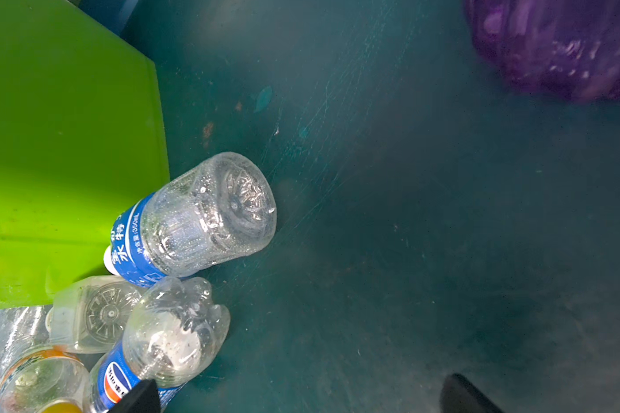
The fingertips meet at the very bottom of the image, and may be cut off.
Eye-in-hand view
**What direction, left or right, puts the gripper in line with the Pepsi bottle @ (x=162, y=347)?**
left

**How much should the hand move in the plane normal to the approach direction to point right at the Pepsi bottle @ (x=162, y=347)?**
left: 0.077 m and down: 0.059 m

